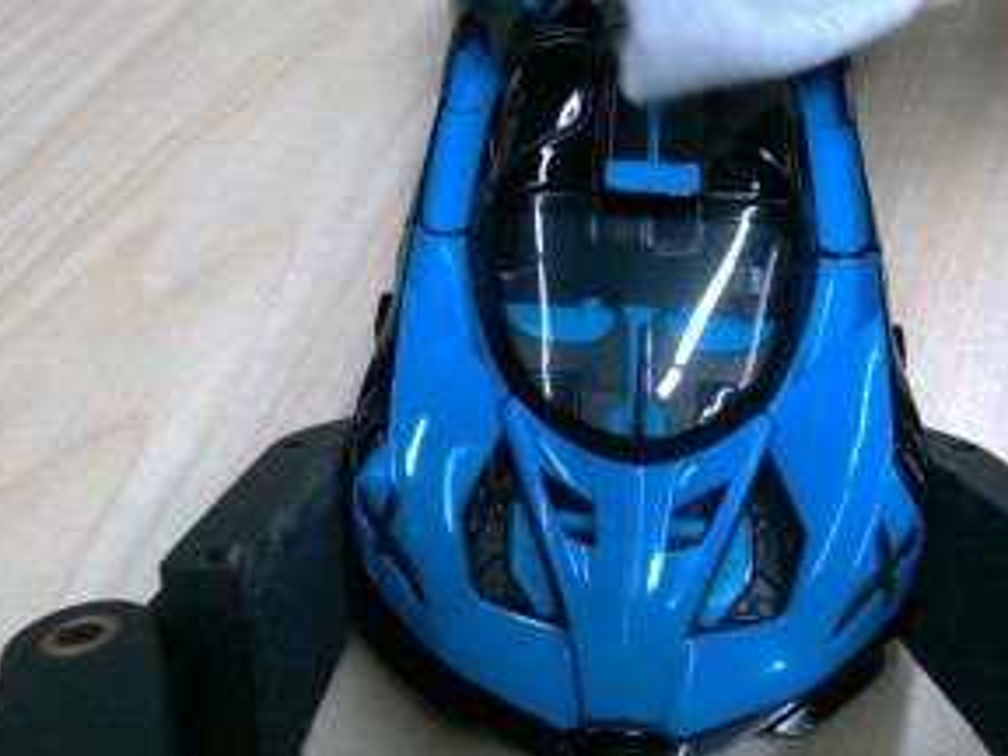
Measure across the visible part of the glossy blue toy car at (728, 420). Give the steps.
Physical size ≈ 6.1 cm
Edges: (380, 332), (919, 469)
Apparent size = √((919 − 380)² + (469 − 332)²) = 556 px
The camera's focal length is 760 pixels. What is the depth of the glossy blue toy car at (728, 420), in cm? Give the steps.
Depth = focal length × physical size / apparent size = 760 × 6.1 / 556 = 8.3 cm
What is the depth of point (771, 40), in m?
0.087
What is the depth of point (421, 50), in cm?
15.2
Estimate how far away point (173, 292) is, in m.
0.126
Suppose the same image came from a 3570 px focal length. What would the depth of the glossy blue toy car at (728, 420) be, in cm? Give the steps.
Depth = focal length × physical size / apparent size = 3570 × 6.1 / 556 = 39.2 cm
